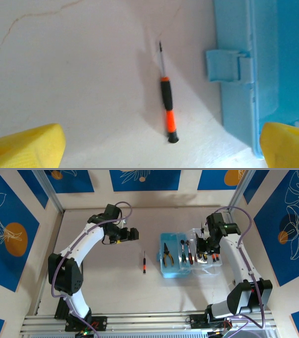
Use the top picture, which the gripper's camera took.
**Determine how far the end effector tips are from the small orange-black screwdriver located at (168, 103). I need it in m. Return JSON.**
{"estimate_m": 0.173}

